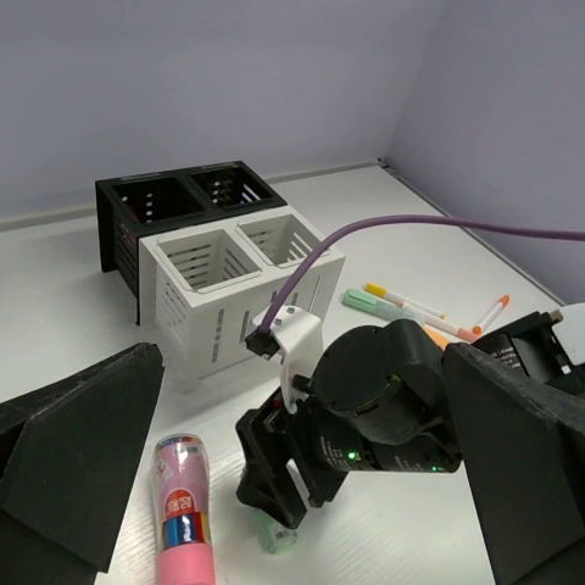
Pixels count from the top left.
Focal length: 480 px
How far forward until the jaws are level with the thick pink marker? Approx. 5.6 centimeters
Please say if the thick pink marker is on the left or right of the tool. Left
